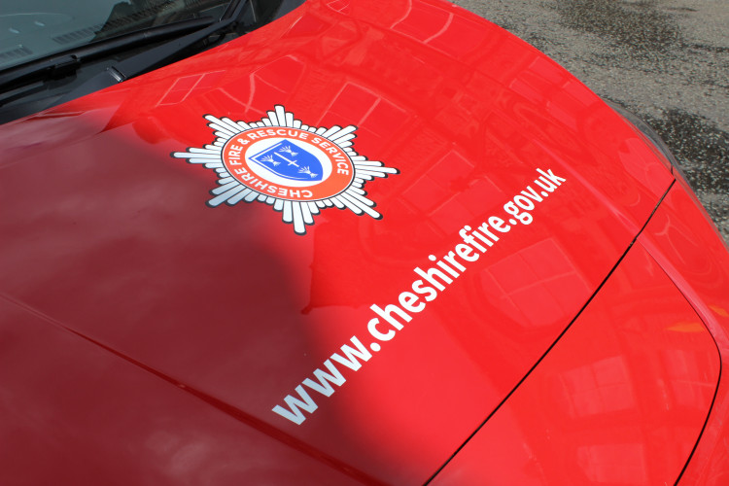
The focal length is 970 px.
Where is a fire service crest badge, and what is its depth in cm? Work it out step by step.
Location: (287, 167)
Opposite edges: (172, 154), (396, 173)
Apparent size = √((396 − 172)² + (173 − 154)²) = 225 px
Real size ≈ 33.0 cm
Depth = focal length × real size ÷ apparent size = 970 × 33.0 ÷ 225 = 142.3 cm
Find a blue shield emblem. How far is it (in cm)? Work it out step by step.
Location: (290, 161)
Opposite edges: (249, 156), (322, 170)
Apparent size = √((322 − 249)² + (170 − 156)²) = 74 px
Real size ≈ 11.0 cm
Depth = focal length × real size ÷ apparent size = 970 × 11.0 ÷ 74 = 144.2 cm
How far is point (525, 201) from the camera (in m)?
1.470
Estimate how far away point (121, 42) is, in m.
1.608
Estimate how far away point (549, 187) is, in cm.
151.8
